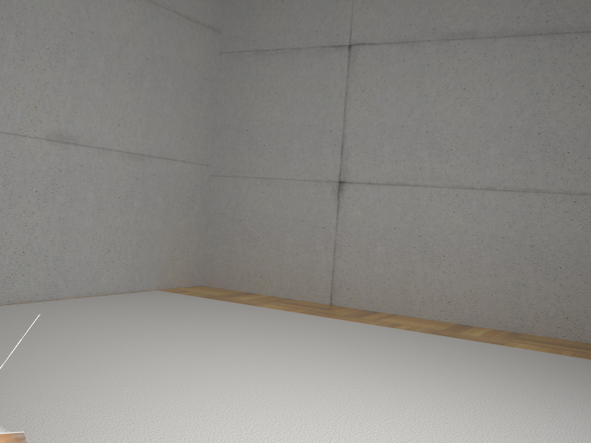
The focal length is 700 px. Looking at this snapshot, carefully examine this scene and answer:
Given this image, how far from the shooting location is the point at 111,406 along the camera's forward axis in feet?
8.86

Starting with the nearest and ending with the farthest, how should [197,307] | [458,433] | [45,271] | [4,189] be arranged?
1. [458,433]
2. [4,189]
3. [45,271]
4. [197,307]

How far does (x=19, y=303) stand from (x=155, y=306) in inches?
38.8

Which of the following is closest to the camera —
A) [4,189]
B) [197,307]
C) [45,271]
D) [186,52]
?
[4,189]

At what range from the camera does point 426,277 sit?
5853mm

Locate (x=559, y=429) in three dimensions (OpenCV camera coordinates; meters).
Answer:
(1.07, 0.84, 2.93)

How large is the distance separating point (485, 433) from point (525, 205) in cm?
305

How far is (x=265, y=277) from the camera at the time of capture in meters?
6.56

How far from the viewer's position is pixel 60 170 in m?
5.16

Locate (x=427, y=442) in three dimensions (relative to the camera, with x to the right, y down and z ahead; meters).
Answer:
(0.48, 0.80, 2.61)

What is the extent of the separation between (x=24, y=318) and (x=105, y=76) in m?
2.11

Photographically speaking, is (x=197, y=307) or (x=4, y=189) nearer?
(x=4, y=189)

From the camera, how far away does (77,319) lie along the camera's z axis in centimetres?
447

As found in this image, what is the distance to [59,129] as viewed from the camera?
5.11 m

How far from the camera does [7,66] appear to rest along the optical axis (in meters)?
4.66

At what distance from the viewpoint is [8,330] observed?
3939mm

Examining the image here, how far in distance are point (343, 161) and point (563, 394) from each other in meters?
3.12

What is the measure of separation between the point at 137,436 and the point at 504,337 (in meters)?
3.52

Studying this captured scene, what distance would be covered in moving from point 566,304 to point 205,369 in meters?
3.13

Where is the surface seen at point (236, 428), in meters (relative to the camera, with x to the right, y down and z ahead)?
(-0.22, 0.75, 2.57)

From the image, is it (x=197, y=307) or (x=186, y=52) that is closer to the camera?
(x=197, y=307)

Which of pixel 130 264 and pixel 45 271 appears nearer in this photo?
pixel 45 271

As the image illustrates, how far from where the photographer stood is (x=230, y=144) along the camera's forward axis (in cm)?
678
